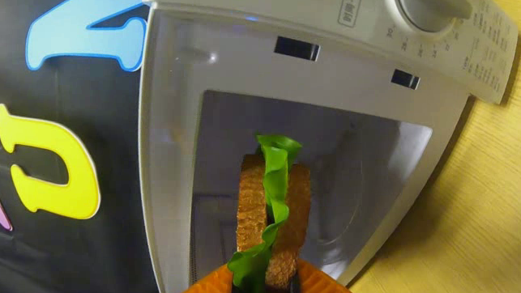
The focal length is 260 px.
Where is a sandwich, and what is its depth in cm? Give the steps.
Position in the image: (275, 195)
Edges: (237, 220), (306, 230)
Apparent size = √((306 - 237)² + (230 - 220)²) = 70 px
Real size ≈ 3.3 cm
Depth = focal length × real size / apparent size = 260 × 3.3 / 70 = 12.3 cm
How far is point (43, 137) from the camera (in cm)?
40.3
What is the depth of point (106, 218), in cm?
51.3
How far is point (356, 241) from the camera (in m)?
0.255
